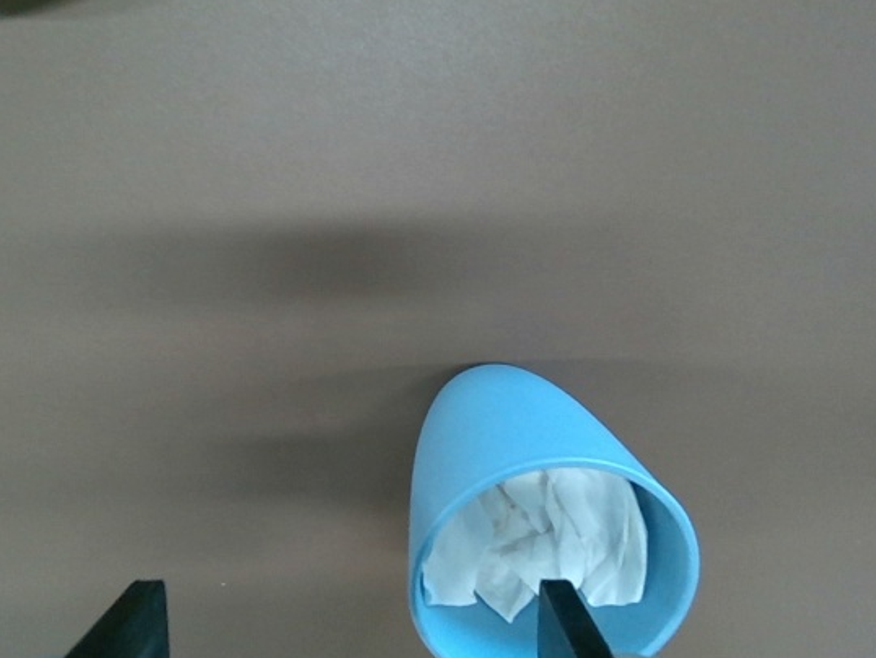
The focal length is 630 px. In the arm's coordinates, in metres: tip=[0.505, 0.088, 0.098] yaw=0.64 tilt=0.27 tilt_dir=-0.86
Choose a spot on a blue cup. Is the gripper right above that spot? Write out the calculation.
Blue cup: at (520, 445)
Spot straight below the gripper: (363, 414)
Gap right in the image ≈ 0.045 m
Gap up in the image ≈ 0.032 m (as if seen from straight overhead; perspective puts the point's pixel below the landing spot)
Image right, in the arm's axes = (cos(yaw), sin(yaw)) = (cos(0.64), sin(0.64)) = (0.802, 0.597)
Image up, in the arm's axes = (-sin(yaw), cos(yaw)) = (-0.597, 0.802)
Move = gap right × image right + gap up × image up = 0.045 × (0.802, 0.597) + 0.032 × (-0.597, 0.802) = (0.017, 0.053) m
Target = tip + move = (0.505, 0.088) + (0.017, 0.053) = (0.522, 0.141) m
Distance to move = √(0.017² + 0.053²) = 0.056 m
Lined up (within 0.02 m)? 0.056 ≥ 0.02, so no
